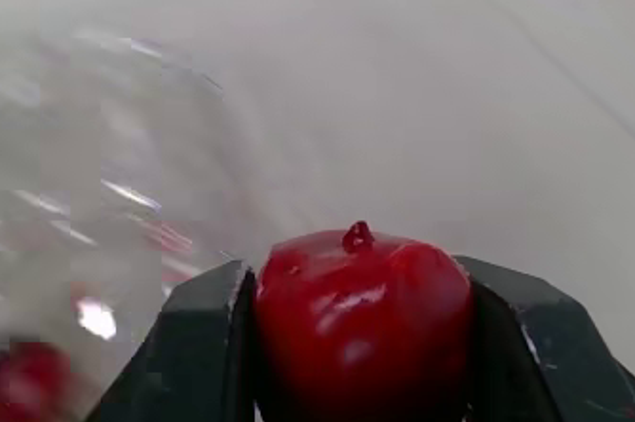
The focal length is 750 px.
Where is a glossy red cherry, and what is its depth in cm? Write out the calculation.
Position in the image: (362, 310)
Edge pixels: (267, 356), (464, 356)
Apparent size = 464 - 267 = 197 px
Physical size ≈ 2.2 cm
Depth = focal length * physical size / apparent size = 750 * 2.2 / 197 = 8.4 cm
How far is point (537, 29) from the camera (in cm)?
35.0
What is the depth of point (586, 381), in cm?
6.6
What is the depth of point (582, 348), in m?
0.07
